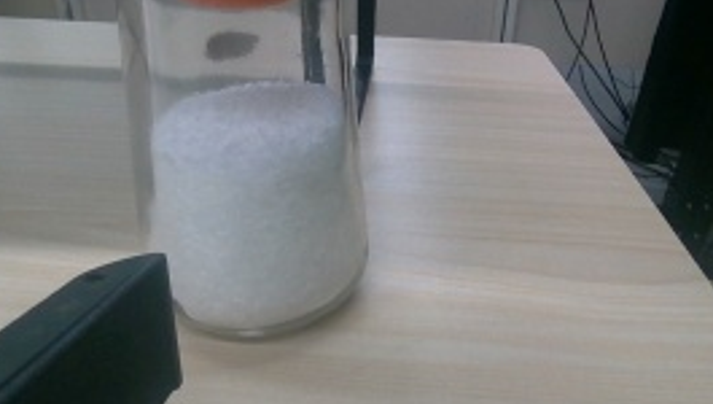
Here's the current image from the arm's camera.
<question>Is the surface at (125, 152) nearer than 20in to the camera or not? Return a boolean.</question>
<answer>True</answer>
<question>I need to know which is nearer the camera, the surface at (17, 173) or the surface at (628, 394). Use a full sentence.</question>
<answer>Of the surface at (628, 394) and the surface at (17, 173), the one nearer the lens is the surface at (628, 394).</answer>
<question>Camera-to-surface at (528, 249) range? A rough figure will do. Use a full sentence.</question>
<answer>The distance from the camera to the surface at (528, 249) is 8in.</answer>
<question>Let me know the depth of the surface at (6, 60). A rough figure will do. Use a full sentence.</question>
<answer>The estimated depth of the surface at (6, 60) from the camera is 16in.</answer>
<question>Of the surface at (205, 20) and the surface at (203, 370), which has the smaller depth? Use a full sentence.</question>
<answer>Of the surface at (205, 20) and the surface at (203, 370), nearest the camera position is the surface at (205, 20).</answer>
